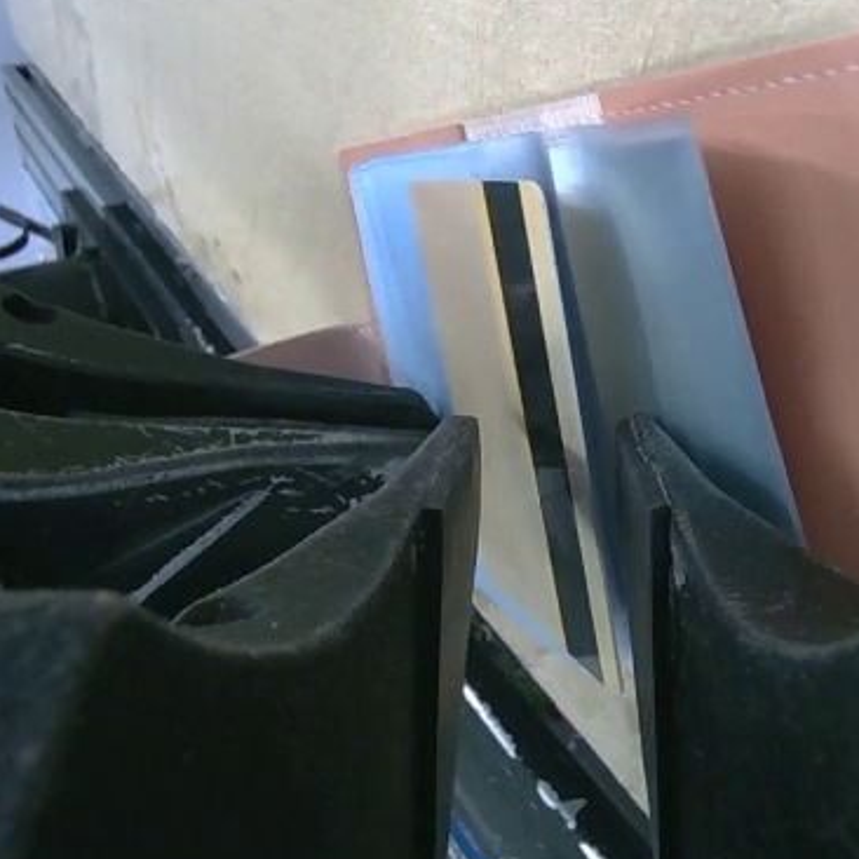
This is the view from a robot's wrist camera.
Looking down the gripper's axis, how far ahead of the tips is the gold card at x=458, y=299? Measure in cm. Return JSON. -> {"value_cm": 2.8}
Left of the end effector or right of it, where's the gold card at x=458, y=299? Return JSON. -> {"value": "left"}
